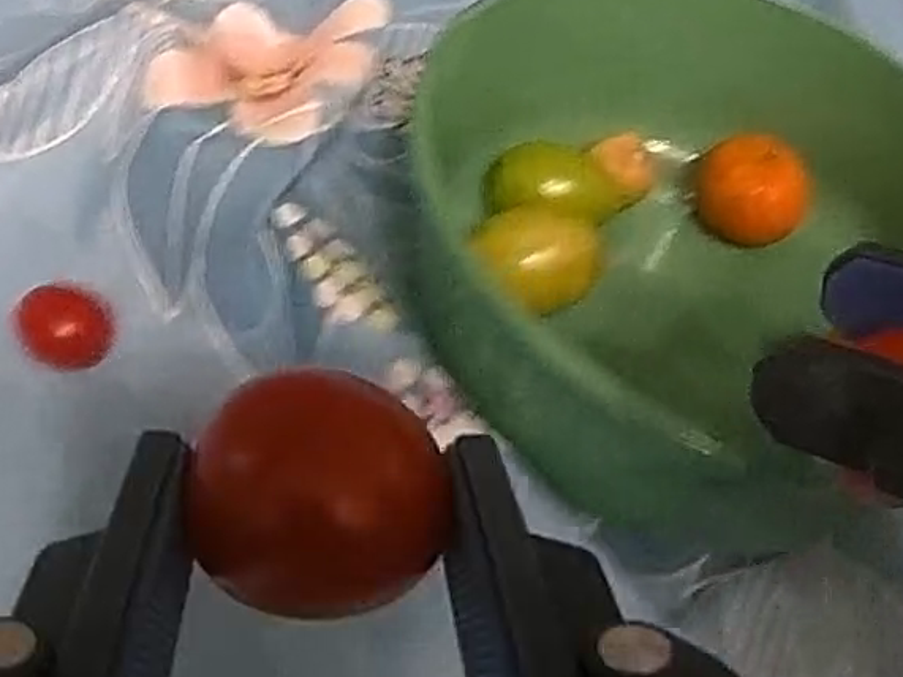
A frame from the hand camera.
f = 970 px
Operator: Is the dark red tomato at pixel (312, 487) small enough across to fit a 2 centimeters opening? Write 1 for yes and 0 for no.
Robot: 0
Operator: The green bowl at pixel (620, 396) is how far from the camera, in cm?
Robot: 20.1
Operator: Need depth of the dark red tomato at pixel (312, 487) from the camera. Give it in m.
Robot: 0.102
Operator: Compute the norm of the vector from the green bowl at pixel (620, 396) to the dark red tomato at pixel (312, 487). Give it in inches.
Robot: 4.6
